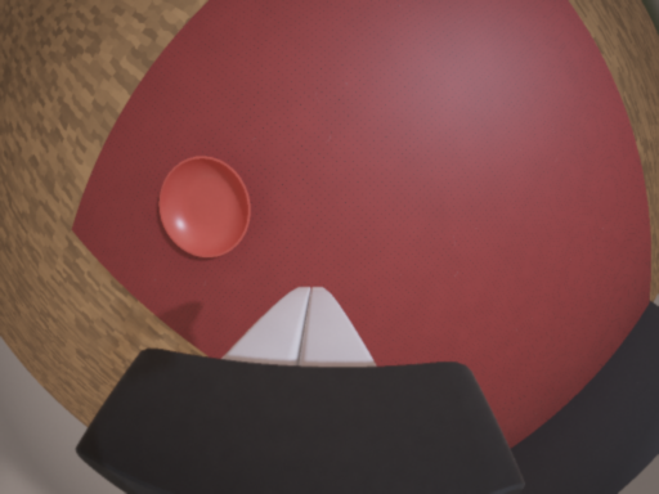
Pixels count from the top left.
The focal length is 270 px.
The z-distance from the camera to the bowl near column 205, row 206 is 37 centimeters.
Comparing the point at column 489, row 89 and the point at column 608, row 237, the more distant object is the point at column 608, row 237.
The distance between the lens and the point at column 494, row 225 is 40 centimeters.
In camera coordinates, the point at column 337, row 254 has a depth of 40 centimeters.
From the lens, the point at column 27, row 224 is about 110 centimeters away.
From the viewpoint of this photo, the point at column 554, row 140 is 34 centimeters away.
